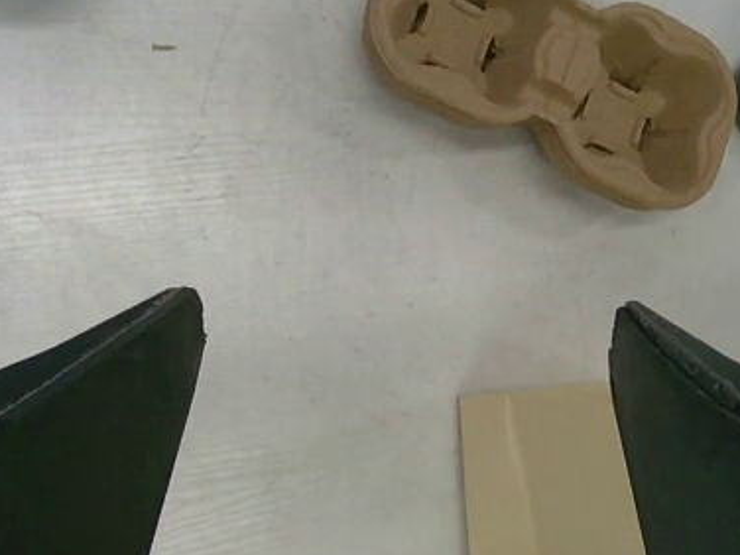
Query: Depth estimate for the surface at x=111, y=268, please. Use cm. Roughly is fine.
Result: around 41 cm
Query: What's the camera's distance to the surface at x=237, y=477? Use cm. Roughly is fine.
Result: around 43 cm
Query: Measure the surface at x=28, y=264 to the surface at x=185, y=459, straight line. Use cm. Roughly is fine.
Result: around 13 cm
Query: Judging from the image, how far is the surface at x=237, y=477 from the surface at x=111, y=268? Use cm. Roughly is fine.
Result: around 13 cm
Query: Quick sanity check: the surface at x=28, y=264 more than 20 cm out from the camera? Return a boolean.
Result: true
Query: Given 70 cm, is the surface at x=514, y=471 nearer the camera than that? Return a boolean.
Result: true
